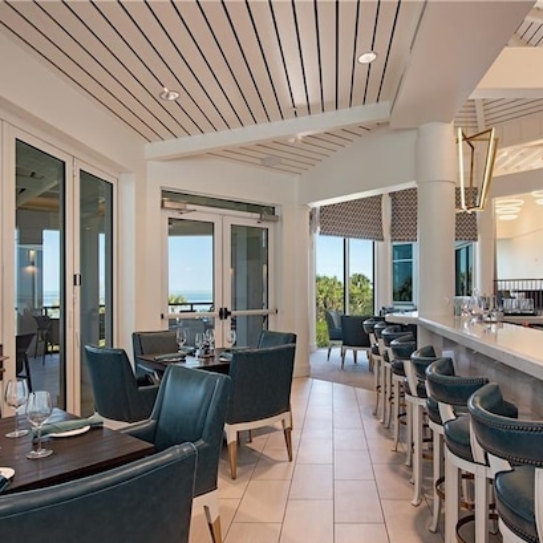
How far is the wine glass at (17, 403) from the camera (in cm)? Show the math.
Edge pixels: (17, 378), (17, 438)
Real span ≈ 25.6 cm
Span in pixels = 438 − 378 = 60 px
Focal length ≈ 470 px
Depth = focal length × real span / span in pixels = 470 × 25.6 / 60 = 200.5 cm
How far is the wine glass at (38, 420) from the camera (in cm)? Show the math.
Edge pixels: (38, 391), (38, 459)
Real span ≈ 27.2 cm
Span in pixels = 459 − 391 = 68 px
Depth = focal length × real span / span in pixels = 470 × 27.2 / 68 = 188.0 cm
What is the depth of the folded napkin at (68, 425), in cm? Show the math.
Edge pixels: (40, 432), (103, 422)
Real span ≈ 28.2 cm
Span in pixels = √((103 − 40)² + (432 − 422)²) = 64 px
Depth = focal length × real span / span in pixels = 470 × 28.2 / 64 = 207.1 cm
